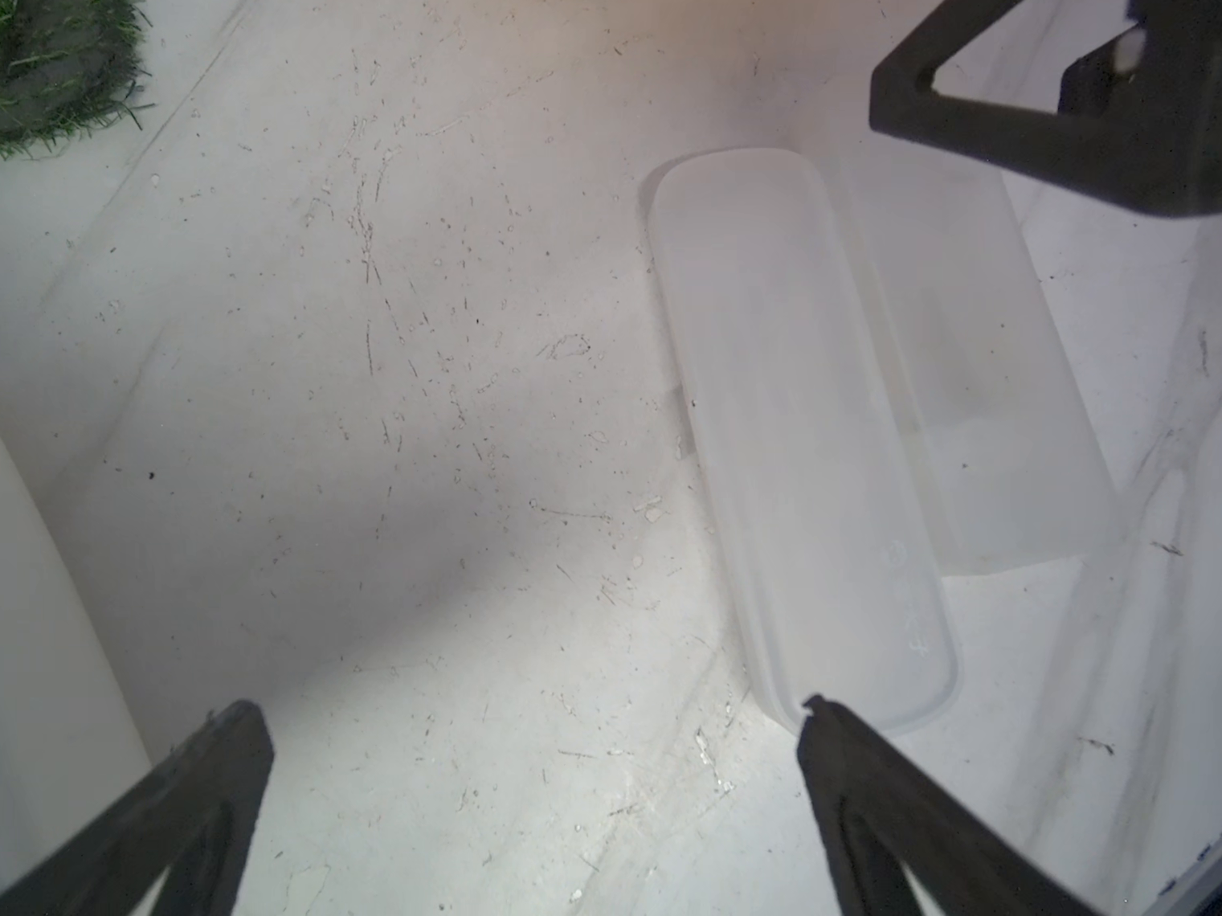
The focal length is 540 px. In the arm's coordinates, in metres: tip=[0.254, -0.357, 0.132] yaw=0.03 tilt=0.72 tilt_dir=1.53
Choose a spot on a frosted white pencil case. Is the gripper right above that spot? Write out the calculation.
Frosted white pencil case: at (799, 443)
Where the gripper would land: (528, 650)
Error right in the picture ≈ 0.111 m
Error up in the picture ≈ 0.074 m
Picture right, in the arm's axes = (cos(yaw), sin(yaw)) = (cos(0.03), sin(0.03)) = (1.000, 0.030)
Picture up, in the arm's axes = (-sin(yaw), cos(yaw)) = (-0.030, 1.000)
Move = error right × picture right + error up × picture up = 0.111 × (1.000, 0.030) + 0.074 × (-0.030, 1.000) = (0.109, 0.077) m
Goal = tip + move = (0.254, -0.357) + (0.109, 0.077) = (0.363, -0.280) m
Length of the move = √(0.109² + 0.077²) = 0.133 m
Lined up (within 0.02 m)? 0.133 ≥ 0.02, so no
